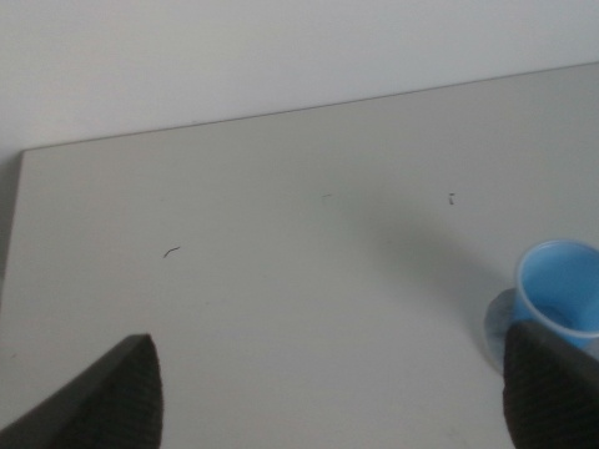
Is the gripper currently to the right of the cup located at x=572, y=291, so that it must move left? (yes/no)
No
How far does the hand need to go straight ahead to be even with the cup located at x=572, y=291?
25.4 centimetres
